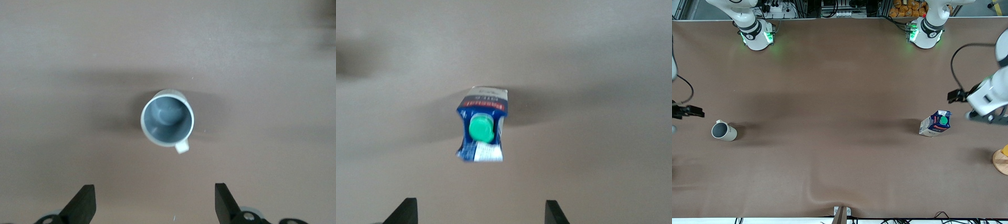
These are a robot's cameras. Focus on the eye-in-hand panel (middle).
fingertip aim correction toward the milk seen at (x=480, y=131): 8 millimetres left; 50 millimetres up
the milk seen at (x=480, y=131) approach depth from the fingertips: 117 millimetres
